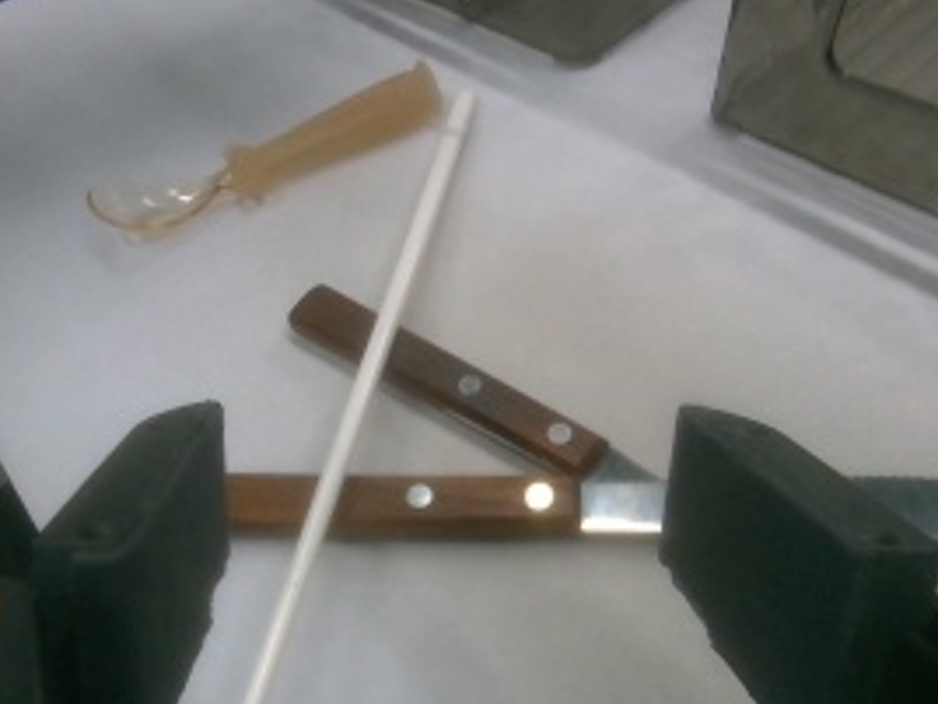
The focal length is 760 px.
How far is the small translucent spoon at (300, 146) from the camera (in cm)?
26.6
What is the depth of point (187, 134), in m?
0.299
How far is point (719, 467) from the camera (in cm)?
8.9
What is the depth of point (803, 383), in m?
0.192
